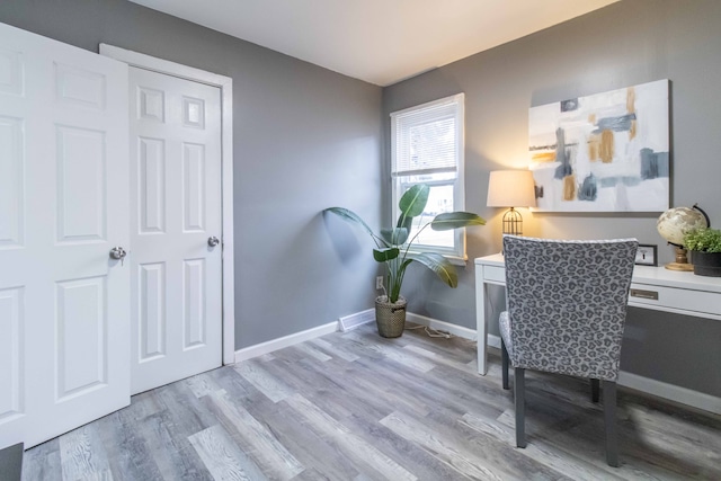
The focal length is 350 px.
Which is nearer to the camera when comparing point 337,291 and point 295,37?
point 295,37

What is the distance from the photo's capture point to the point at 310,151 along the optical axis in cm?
304

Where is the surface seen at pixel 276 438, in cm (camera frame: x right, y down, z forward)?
(-42, 98, 175)

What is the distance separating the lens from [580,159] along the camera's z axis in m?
2.36

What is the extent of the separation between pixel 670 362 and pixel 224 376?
9.12 feet

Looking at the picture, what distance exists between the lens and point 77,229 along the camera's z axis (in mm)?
1802

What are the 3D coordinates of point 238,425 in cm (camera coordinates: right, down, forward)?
(-64, 97, 186)

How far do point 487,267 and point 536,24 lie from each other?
1734 mm

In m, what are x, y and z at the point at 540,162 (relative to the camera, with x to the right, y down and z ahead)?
(1.30, -0.56, 2.55)

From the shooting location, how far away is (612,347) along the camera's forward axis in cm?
154

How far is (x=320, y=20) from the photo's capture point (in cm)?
236

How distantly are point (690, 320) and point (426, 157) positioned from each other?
7.21 feet

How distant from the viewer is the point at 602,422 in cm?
184

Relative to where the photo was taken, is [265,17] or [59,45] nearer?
[59,45]

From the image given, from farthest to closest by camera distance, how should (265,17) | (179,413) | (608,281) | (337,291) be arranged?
(337,291), (265,17), (179,413), (608,281)

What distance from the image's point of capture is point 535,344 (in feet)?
5.43

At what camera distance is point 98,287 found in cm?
189

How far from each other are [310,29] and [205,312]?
6.94 ft

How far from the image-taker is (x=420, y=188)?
10.0ft

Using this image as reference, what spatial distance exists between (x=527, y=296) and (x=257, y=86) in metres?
2.38

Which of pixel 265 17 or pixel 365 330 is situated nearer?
pixel 265 17

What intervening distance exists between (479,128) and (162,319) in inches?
108

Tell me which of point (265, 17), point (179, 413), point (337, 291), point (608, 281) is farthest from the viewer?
point (337, 291)
